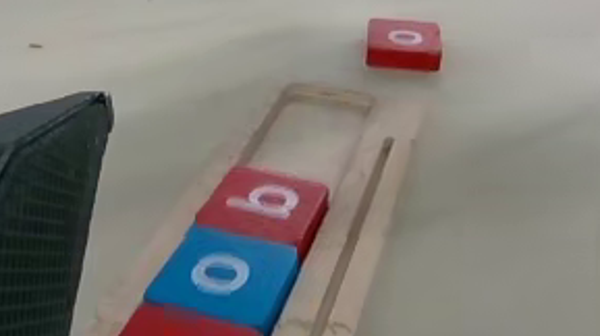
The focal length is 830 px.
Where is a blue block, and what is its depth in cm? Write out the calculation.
Location: (235, 278)
Endpoints: (168, 260), (287, 294)
Apparent size = sqrt((287 - 168)^2 + (294 - 260)^2) = 124 px
Physical size: about 3.6 cm
Depth = focal length * physical size / apparent size = 830 * 3.6 / 124 = 24.1 cm
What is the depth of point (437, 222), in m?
0.284
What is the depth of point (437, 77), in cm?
38.0
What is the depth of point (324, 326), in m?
0.229
